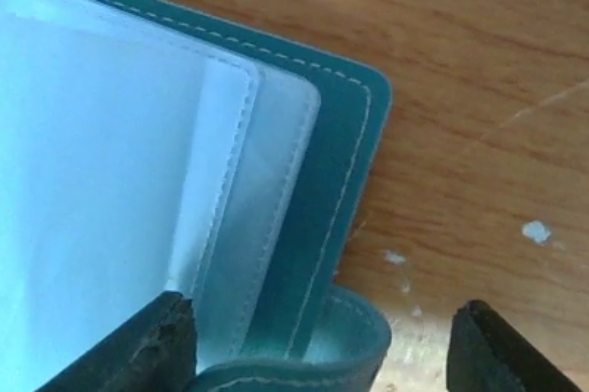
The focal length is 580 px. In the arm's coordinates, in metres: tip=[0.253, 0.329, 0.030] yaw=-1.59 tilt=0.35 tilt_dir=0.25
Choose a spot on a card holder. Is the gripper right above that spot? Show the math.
Card holder: pixel (299, 323)
Going straight down, the gripper lands at: (329, 321)
Error right in the image ≈ -0.006 m
Error up in the image ≈ -0.004 m
Image right, in the arm's axes = (cos(yaw), sin(yaw)) = (cos(-1.59), sin(-1.59)) = (-0.019, -1.000)
Image up, in the arm's axes = (-sin(yaw), cos(yaw)) = (1.000, -0.019)
Move = error right × image right + error up × image up = -0.006 × (-0.019, -1.000) + (-0.004) × (1.000, -0.019) = (-0.004, 0.006) m
New position = tip + move = (0.253, 0.329) + (-0.004, 0.006) = (0.249, 0.335) m
Distance to move = √((-0.004)² + 0.006²) = 0.007 m
Lined up (within 0.02 m)? 0.007 < 0.02, so yes
